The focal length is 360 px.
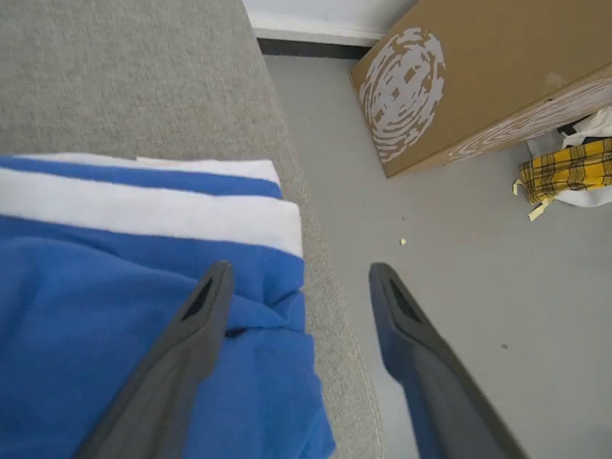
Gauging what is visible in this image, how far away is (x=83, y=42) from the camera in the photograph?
0.538 feet

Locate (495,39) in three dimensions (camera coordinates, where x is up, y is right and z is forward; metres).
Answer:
(0.282, 0.280, 0.525)

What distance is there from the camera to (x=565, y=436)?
79.6 centimetres

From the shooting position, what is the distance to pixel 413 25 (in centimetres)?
63.2

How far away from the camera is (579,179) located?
918mm

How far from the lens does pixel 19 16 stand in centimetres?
15.1

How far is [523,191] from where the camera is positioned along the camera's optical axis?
3.059 feet

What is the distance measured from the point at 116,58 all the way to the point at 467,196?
78.8 cm

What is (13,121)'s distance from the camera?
0.14 m

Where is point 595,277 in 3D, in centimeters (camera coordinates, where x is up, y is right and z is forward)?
(-13.3, 80.0, 98.7)

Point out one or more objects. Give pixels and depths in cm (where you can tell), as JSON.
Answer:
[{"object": "garment", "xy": [19, 292]}, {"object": "large cardboard box", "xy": [491, 60], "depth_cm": 53.4}]

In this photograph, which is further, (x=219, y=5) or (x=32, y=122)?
(x=219, y=5)

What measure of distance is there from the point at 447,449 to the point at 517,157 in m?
1.05

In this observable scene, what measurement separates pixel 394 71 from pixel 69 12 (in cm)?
61.5

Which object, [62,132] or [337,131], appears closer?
[62,132]

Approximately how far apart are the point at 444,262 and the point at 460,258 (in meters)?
0.05

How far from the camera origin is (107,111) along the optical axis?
6.37 inches

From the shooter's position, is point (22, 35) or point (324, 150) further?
point (324, 150)
